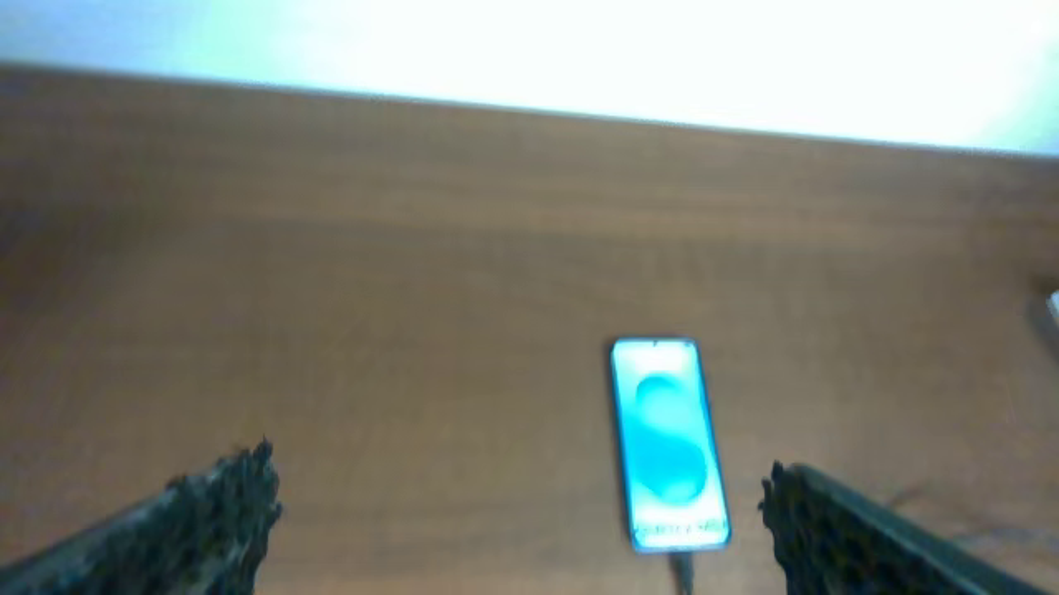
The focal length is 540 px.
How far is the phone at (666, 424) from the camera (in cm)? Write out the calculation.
Actual span ≈ 16.1 cm
Opposite edges: (656, 339), (682, 549)
Span in pixels = √((682 - 656)² + (549 - 339)²) = 212 px
Distance from the camera = focal length × actual span / span in pixels = 540 × 16.1 / 212 = 41.0 cm
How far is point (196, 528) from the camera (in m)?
0.075
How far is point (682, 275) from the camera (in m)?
0.497
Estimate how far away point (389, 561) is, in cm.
36.2
